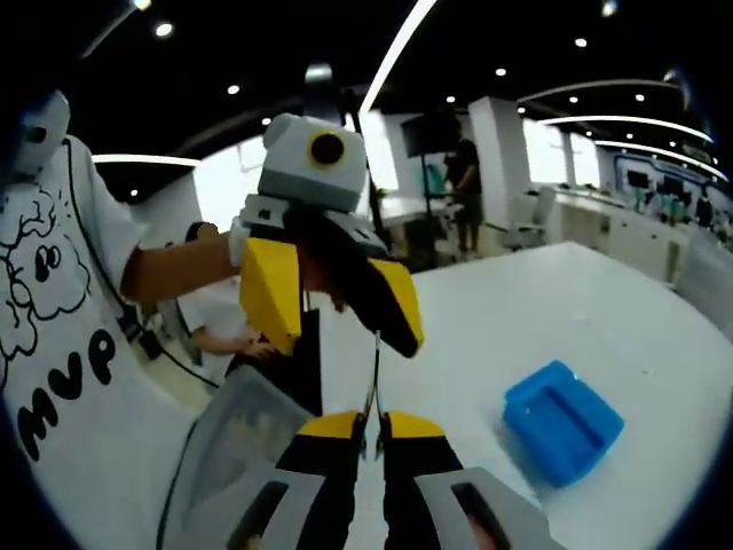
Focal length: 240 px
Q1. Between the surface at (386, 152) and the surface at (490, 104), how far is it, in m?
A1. My estimate is 1.869 m.

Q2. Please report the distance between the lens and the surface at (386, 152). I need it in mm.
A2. Depth: 3438 mm.

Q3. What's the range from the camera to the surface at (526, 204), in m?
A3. Somewhere near 2.516 m.

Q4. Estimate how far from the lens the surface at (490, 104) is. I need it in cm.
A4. I'd estimate 236.6 cm.

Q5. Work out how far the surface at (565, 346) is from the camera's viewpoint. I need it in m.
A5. Its depth is about 0.363 m.

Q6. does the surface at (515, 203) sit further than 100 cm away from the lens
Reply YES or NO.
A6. YES

